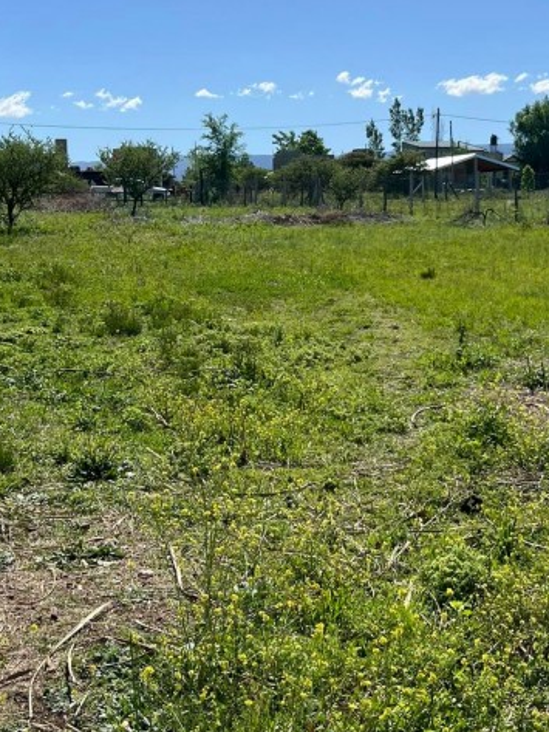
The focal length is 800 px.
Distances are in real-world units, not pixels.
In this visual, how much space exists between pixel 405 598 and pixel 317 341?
196 inches

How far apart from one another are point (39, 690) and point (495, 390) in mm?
4033

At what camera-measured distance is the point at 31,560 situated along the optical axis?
4.00m

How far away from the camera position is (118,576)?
12.6 feet

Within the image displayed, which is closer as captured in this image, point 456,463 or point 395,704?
point 395,704

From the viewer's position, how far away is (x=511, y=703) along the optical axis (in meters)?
2.85

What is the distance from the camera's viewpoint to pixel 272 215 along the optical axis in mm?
29180

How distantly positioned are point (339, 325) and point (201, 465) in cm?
429

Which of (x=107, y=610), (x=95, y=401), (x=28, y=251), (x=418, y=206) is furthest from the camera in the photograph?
(x=418, y=206)

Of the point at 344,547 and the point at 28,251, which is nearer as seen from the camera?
the point at 344,547

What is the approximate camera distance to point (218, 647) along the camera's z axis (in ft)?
9.74

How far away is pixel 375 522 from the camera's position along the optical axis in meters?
4.32

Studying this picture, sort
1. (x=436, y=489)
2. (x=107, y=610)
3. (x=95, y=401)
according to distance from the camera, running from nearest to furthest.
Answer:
1. (x=107, y=610)
2. (x=436, y=489)
3. (x=95, y=401)

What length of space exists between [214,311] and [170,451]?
4.49m

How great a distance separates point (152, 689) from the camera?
2.92 meters

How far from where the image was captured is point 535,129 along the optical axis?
201 ft

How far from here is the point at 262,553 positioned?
12.7 feet

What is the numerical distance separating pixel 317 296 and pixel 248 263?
3.95 metres

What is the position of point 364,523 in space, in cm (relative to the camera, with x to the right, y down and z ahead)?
(48, 80, 430)

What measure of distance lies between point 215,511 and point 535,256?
476 inches

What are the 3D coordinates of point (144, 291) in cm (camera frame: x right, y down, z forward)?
(-170, -101, 1078)

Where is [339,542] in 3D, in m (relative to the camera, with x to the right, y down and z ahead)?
(0.32, 0.84, 4.03)

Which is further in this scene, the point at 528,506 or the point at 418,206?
the point at 418,206
